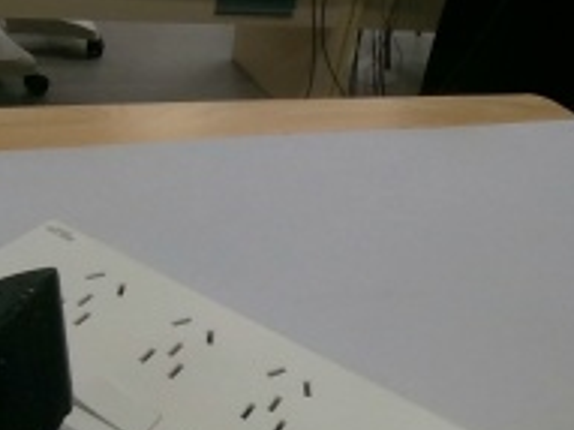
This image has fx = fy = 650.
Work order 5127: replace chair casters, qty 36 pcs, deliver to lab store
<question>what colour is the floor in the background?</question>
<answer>Grey</answer>
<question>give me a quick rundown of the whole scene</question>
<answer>A light grey surface with a wooden edge fills most of the view, with a white sheet or board carrying small dark marks at the lower left. A dark object, probably part of the gripper, pokes in at the left edge. Behind the table there's a grey floor, chair casters, some hanging cables and a dark shape at the upper right.</answer>
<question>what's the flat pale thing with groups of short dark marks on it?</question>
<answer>It looks like a white sheet or board with small dark dashes or slots on it.</answer>
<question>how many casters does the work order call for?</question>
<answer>36 pcs</answer>
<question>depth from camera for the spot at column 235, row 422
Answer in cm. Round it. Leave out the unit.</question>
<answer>22</answer>
